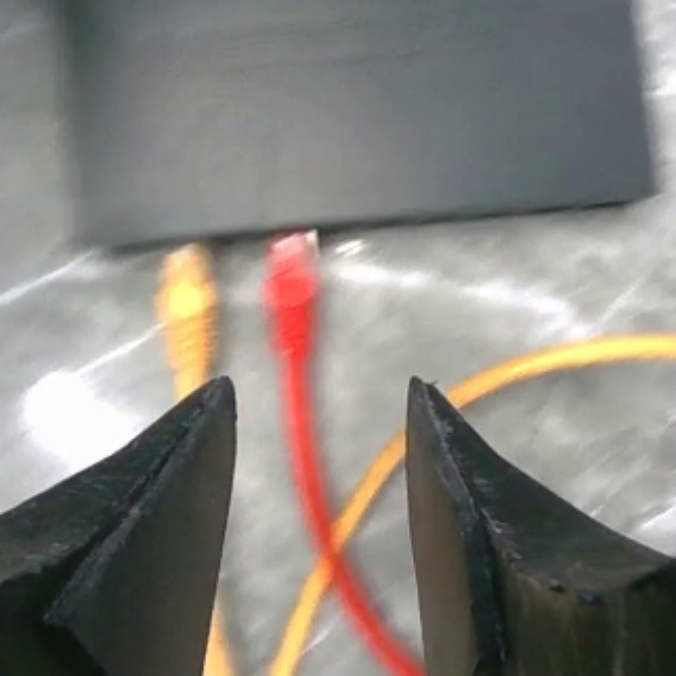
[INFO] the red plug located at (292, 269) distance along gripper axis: 7.1 centimetres
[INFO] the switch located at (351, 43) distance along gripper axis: 11.6 centimetres
